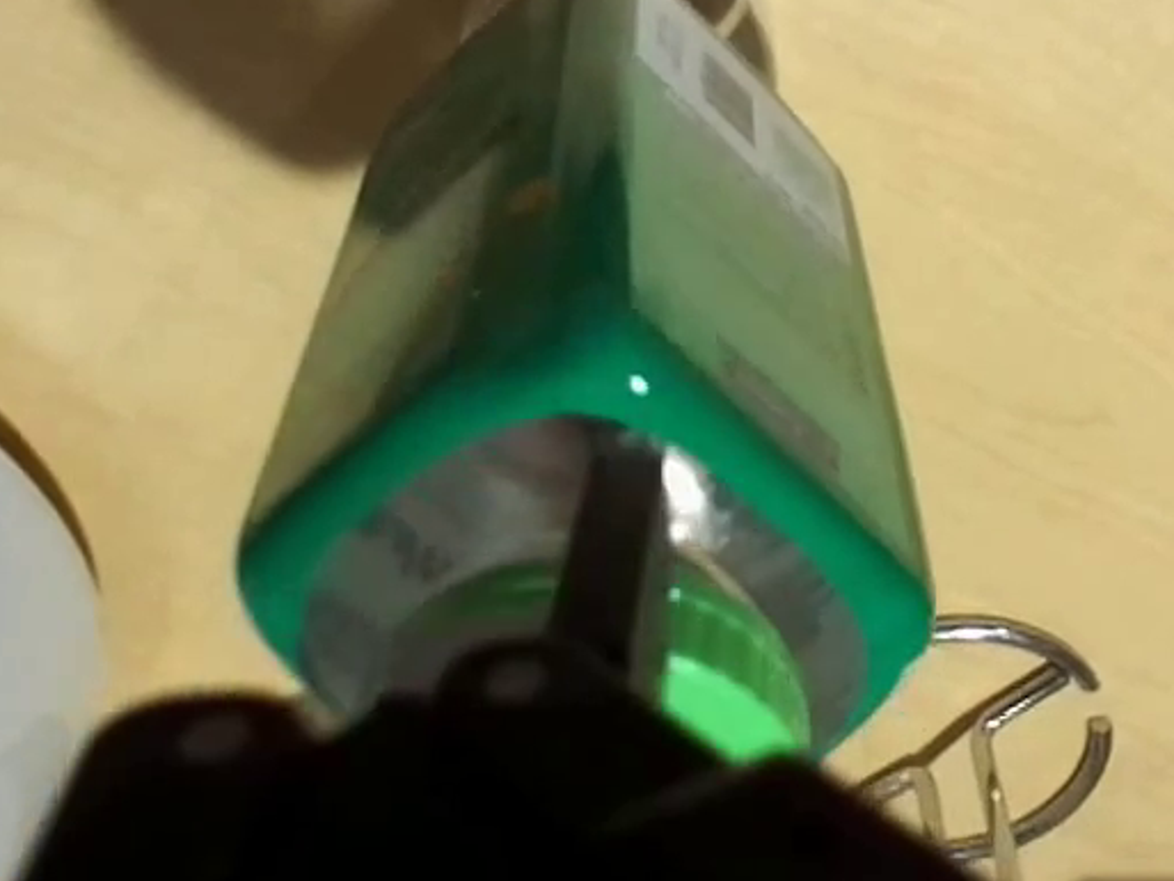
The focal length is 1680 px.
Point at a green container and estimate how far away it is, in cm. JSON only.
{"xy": [600, 273], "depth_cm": 23.4}
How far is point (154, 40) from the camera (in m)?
0.519
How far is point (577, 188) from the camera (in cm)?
25.8
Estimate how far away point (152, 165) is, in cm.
54.0
